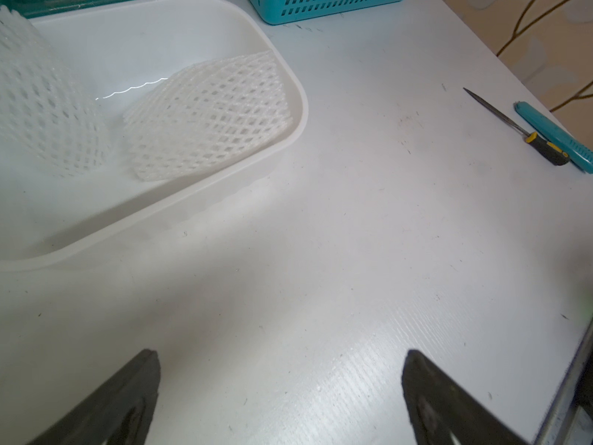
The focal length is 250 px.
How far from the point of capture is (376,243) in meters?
0.258

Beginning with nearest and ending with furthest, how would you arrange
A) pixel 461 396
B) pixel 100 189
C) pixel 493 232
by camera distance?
pixel 461 396 < pixel 100 189 < pixel 493 232

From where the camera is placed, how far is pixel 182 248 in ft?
0.664

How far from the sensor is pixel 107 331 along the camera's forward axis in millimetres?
170

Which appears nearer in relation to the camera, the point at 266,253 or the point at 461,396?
the point at 461,396

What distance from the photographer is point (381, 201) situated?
0.278 m

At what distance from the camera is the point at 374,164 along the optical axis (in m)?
0.292

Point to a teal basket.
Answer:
(311,9)

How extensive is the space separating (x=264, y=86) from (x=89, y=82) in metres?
0.154

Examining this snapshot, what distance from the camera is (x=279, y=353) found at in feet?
0.654

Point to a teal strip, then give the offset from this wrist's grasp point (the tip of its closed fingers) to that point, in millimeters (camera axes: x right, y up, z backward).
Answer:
(557, 134), offset (393, 172, -298)

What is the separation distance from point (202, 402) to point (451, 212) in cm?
30.6

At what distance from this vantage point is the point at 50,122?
15.0cm

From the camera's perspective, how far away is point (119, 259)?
18.7 centimetres

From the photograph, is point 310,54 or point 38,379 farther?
point 310,54

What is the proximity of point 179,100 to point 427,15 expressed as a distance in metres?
0.469

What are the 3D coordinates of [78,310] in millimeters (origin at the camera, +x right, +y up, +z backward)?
(-156, -59, -169)

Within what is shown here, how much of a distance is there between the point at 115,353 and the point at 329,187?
0.734ft

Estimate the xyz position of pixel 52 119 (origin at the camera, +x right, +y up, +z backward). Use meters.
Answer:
(-0.158, 0.062, -0.150)

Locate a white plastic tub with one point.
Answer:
[196,208]
